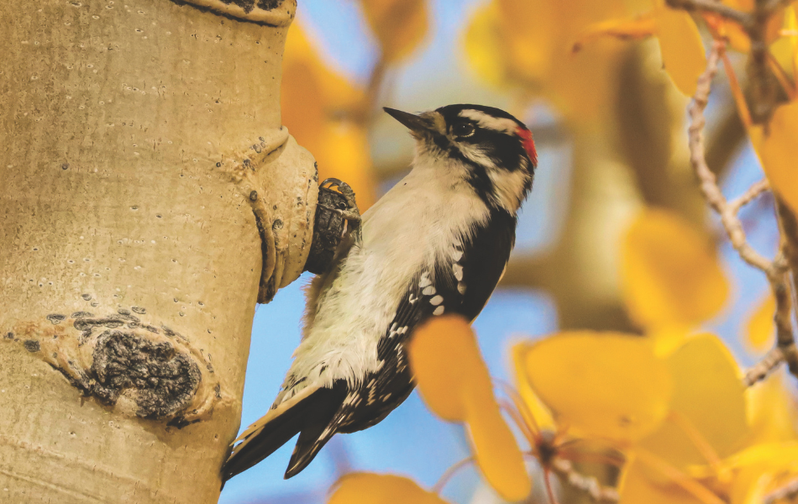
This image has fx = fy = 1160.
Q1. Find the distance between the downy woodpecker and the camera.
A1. 39.1 cm

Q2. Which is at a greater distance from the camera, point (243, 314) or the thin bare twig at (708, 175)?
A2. The thin bare twig at (708, 175)

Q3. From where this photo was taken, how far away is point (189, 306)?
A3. 28.0 cm

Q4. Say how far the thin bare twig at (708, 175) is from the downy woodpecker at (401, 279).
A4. 10.8 cm

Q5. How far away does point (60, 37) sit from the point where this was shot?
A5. 28.0 cm

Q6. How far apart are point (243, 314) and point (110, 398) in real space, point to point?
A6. 4.2 cm

